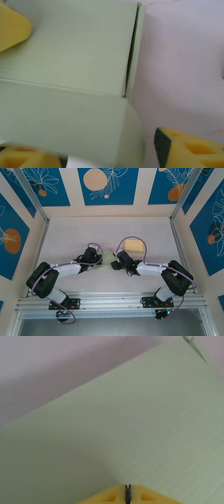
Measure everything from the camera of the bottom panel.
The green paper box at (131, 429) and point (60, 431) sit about 3.2 centimeters from each other.
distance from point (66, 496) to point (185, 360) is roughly 9.7 centimeters
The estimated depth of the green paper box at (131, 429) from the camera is 11.1 centimeters.
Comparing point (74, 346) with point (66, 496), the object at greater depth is point (74, 346).
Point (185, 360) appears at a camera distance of 13.4 centimeters.
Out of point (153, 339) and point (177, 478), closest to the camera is point (177, 478).
